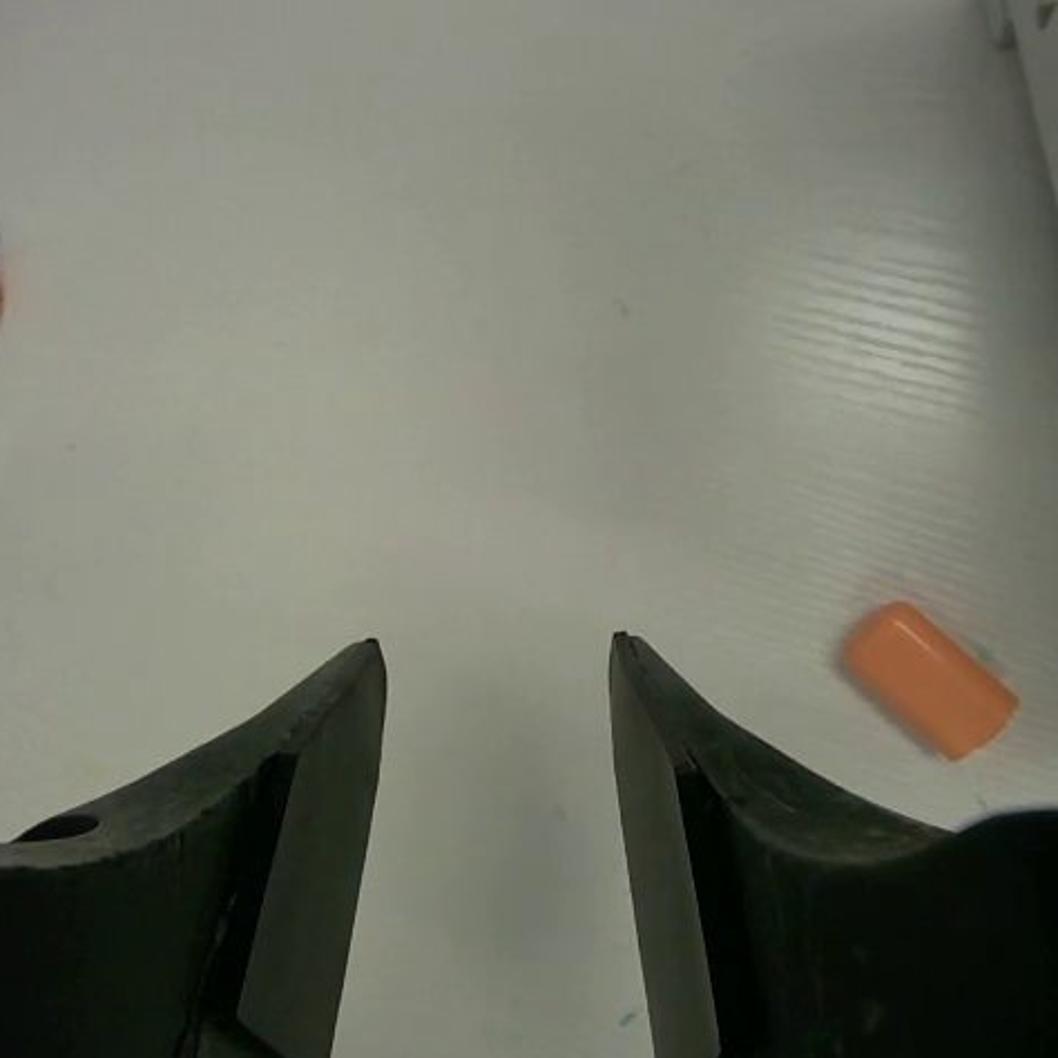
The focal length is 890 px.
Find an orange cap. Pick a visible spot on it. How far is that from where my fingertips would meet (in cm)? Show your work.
Where the fingertips would meet: at (495, 656), depth ≈ 14.9 cm
Orange cap: at (927, 679), depth ≈ 22.6 cm
Ahead = object depth − fingertip depth = 22.6 − 14.9 = 7.7 cm
Right of the fingertips ≈ 10.8 cm
Down from the fingertips ≈ 1.6 cm
Total distance = √(ahead² + right² + down²) = √(7.7² + 10.8² + 1.6²) = 13.4 cm
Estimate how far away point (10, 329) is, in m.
0.34
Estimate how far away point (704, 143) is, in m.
0.26
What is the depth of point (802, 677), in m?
0.25
